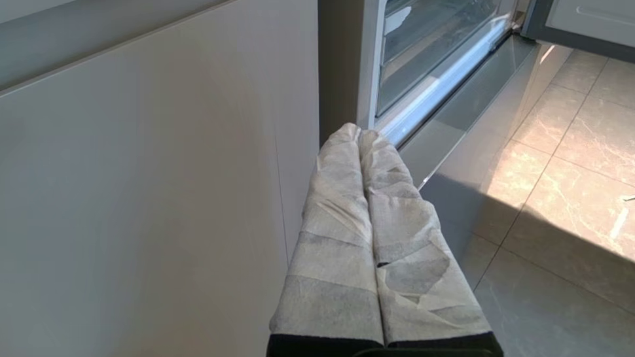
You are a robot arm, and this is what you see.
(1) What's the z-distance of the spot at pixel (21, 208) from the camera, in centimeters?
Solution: roughly 24.1 centimeters
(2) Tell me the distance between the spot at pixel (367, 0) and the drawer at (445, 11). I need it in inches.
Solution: roughly 10.5 inches
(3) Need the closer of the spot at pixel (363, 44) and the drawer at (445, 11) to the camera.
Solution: the spot at pixel (363, 44)
